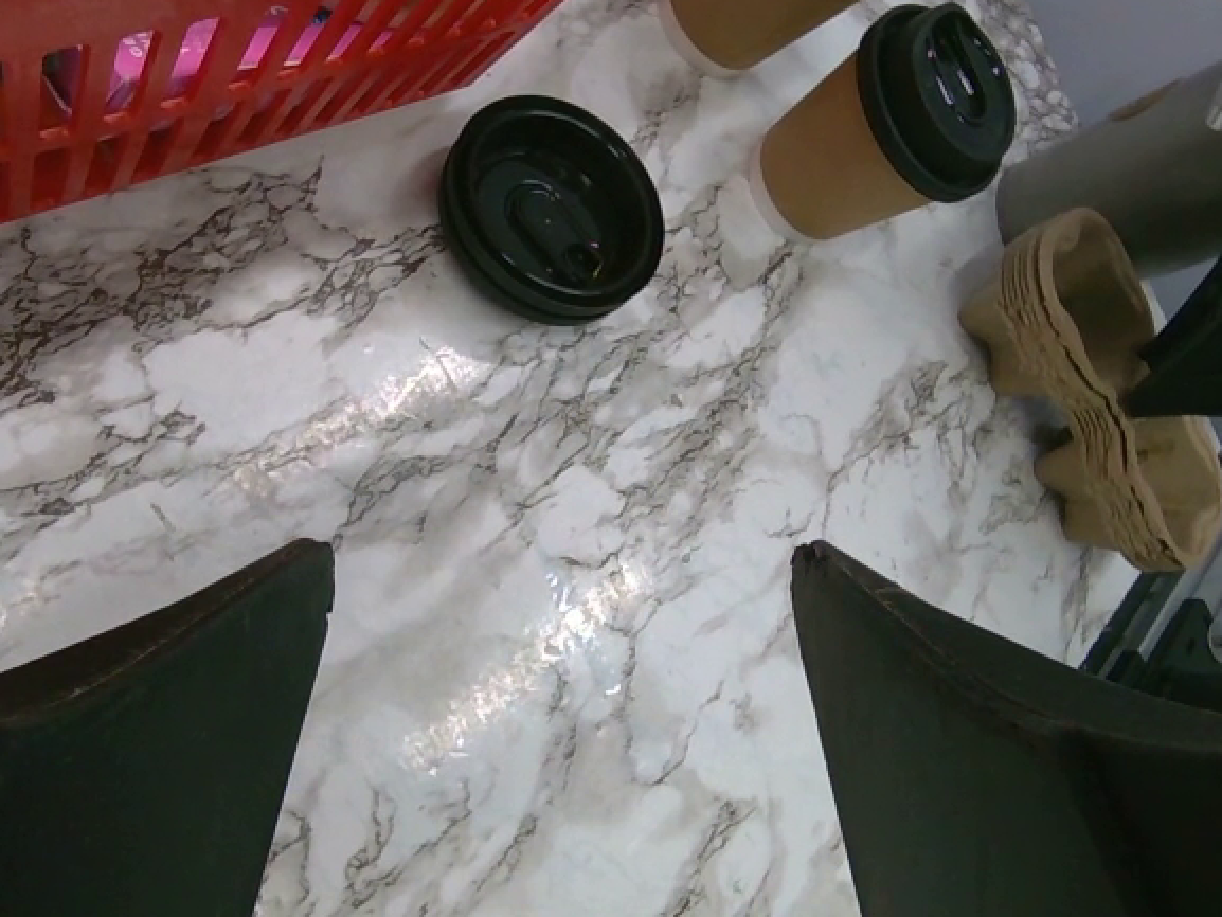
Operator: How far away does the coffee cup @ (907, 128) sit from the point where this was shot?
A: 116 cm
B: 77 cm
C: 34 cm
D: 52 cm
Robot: C: 34 cm
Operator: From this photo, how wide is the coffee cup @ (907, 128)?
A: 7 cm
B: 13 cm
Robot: A: 7 cm
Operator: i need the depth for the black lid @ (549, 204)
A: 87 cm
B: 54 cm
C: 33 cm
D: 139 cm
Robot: C: 33 cm
